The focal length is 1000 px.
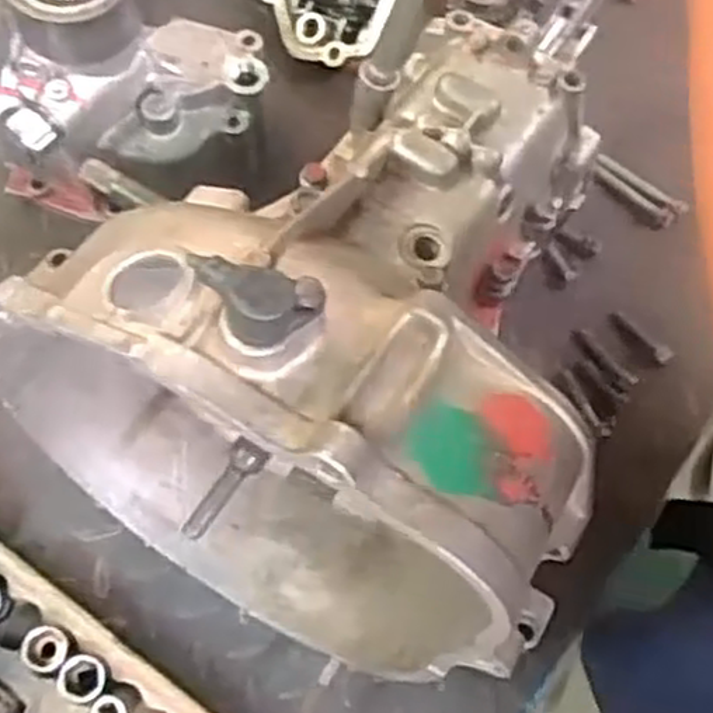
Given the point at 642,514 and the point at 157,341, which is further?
the point at 642,514

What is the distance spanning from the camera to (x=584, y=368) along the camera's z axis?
666 mm

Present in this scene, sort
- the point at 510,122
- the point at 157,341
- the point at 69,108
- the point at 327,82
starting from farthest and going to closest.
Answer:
the point at 327,82 > the point at 69,108 > the point at 510,122 > the point at 157,341

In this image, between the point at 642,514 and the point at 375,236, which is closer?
the point at 375,236

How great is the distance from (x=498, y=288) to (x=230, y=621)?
0.849ft

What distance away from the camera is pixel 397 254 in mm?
477

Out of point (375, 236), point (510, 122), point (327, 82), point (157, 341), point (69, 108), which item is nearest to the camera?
point (157, 341)

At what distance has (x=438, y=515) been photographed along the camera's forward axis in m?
0.355

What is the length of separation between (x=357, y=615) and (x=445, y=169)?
252mm

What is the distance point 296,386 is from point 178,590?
0.278 metres

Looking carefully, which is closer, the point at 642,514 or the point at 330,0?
the point at 642,514

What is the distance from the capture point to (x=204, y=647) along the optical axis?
23.62 inches

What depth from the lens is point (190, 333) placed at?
38.2cm

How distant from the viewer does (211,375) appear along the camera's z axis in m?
0.373

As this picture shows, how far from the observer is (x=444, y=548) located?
350 millimetres

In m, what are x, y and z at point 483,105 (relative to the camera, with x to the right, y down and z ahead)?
(0.066, -0.130, 0.513)

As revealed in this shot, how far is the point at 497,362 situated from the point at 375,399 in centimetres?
4.9

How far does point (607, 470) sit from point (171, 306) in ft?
1.126

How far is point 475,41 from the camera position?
0.546 m

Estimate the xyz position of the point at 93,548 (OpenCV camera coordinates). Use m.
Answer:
(-0.161, 0.117, 0.616)

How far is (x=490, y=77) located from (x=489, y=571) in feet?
0.951

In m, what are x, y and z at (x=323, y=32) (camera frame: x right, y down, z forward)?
(-0.024, -0.236, 0.720)

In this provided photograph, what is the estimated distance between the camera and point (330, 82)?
0.723 m
